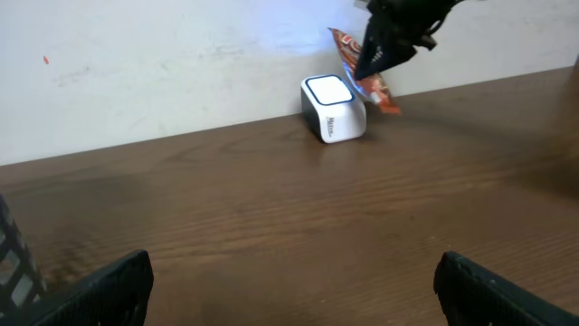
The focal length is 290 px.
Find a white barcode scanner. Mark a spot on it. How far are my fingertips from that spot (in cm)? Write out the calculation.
Where the fingertips would meet: pixel (288, 267), depth: about 9.5 cm
White barcode scanner: pixel (332, 108), depth: about 49.5 cm
Ahead = object depth - fingertip depth = 49.5 - 9.5 = 40.0 cm
Right of the fingertips: about 6.9 cm
Down from the fingertips: about -12.7 cm
Distance = sqrt(ahead^2 + right^2 + down^2) = sqrt(40.0^2 + 6.9^2 + (-12.7)^2) = 42.5 cm
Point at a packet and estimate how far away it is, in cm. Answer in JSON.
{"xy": [371, 86], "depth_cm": 44.6}
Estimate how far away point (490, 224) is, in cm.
33.1
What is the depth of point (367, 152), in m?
0.485
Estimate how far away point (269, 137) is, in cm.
55.7
